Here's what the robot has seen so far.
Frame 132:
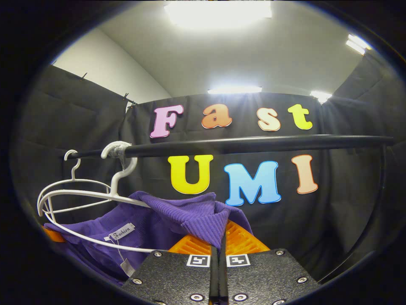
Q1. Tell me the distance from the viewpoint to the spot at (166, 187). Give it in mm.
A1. 890 mm

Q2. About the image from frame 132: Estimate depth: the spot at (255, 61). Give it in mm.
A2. 1687 mm

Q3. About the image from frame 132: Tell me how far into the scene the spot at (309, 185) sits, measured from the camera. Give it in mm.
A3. 658 mm

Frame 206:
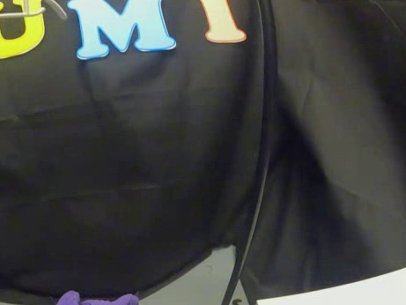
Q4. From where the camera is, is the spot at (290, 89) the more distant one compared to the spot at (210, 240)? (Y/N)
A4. N

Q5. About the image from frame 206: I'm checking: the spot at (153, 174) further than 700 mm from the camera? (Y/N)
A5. Y

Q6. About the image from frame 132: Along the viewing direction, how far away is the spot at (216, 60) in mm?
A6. 1782 mm

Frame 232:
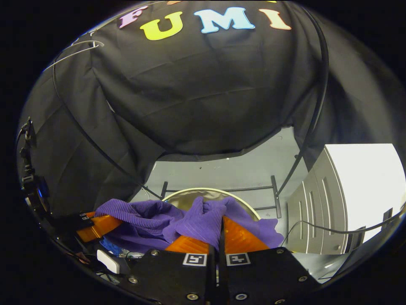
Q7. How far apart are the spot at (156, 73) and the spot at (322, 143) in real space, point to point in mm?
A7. 1281 mm

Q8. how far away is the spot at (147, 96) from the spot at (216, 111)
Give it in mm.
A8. 484 mm

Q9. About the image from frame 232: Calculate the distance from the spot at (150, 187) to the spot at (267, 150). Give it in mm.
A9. 1000 mm

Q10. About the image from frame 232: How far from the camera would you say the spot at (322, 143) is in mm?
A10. 718 mm

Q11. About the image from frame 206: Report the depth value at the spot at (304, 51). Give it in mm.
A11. 917 mm

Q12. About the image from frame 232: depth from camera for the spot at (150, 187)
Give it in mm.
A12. 1014 mm

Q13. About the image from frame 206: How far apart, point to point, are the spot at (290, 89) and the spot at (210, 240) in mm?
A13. 795 mm

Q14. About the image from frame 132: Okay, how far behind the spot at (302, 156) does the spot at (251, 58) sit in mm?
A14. 891 mm

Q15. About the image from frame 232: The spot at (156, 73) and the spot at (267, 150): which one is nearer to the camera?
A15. the spot at (156, 73)

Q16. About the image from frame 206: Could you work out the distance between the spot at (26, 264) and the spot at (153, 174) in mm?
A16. 648 mm

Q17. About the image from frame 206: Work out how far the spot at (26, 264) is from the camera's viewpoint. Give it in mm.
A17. 849 mm

